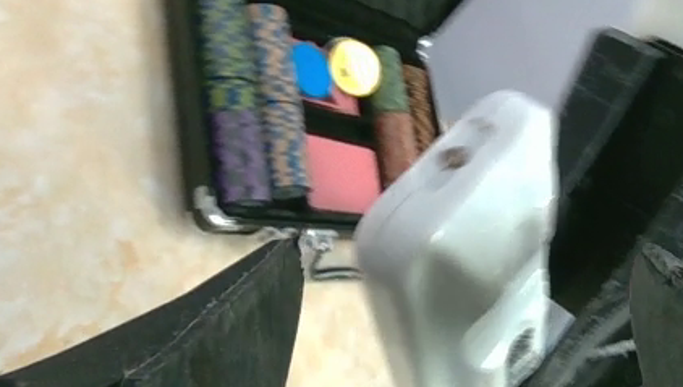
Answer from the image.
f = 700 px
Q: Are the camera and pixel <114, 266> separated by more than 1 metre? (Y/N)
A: N
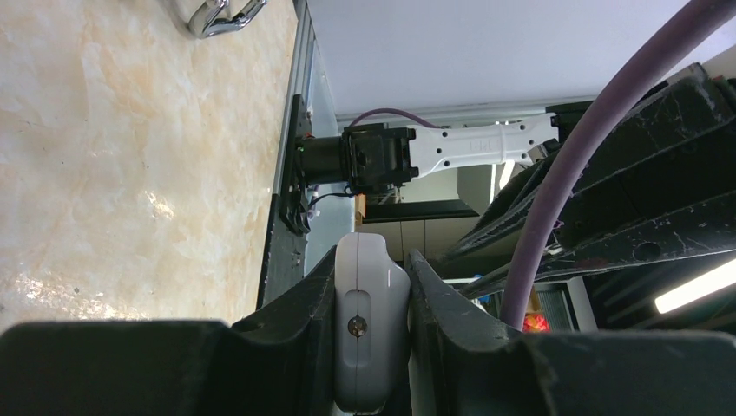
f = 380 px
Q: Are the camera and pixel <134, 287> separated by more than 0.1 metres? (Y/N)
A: Y
